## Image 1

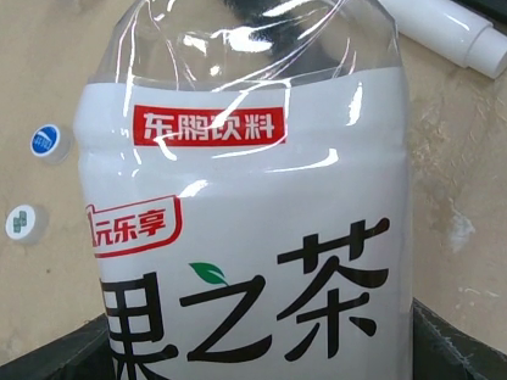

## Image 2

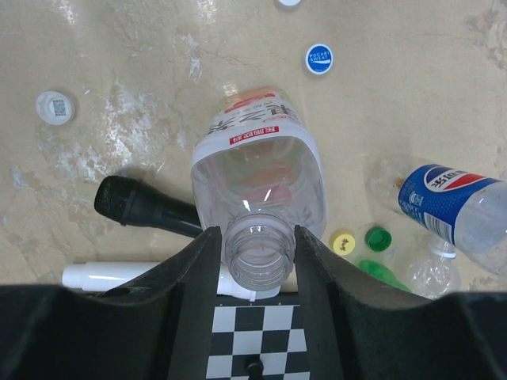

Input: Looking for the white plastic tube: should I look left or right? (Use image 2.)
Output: left
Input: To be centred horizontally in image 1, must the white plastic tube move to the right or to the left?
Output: left
